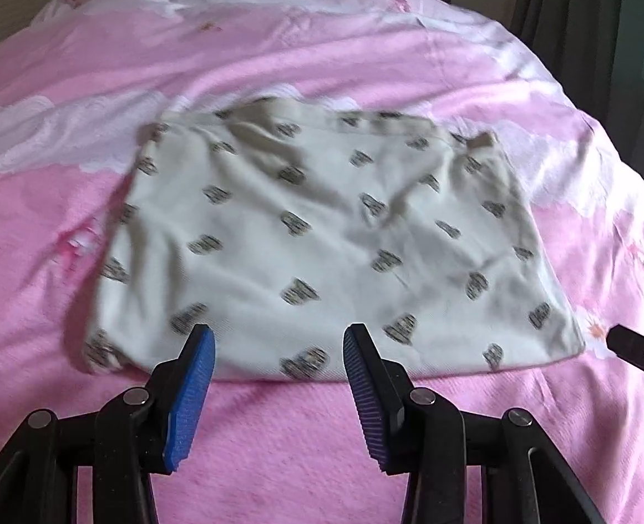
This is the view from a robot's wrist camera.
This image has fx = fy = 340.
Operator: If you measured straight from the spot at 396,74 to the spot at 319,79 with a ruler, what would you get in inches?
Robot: About 4.9 inches
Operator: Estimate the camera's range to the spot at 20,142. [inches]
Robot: About 9.2 inches
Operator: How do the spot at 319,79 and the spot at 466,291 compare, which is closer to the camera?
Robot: The spot at 466,291
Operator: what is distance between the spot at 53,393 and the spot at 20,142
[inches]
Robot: About 11.1 inches
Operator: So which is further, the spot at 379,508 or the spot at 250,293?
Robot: The spot at 250,293
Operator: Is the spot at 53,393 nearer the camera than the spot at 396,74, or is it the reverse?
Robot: The spot at 53,393
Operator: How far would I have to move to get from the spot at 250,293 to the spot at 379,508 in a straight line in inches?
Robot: About 5.3 inches
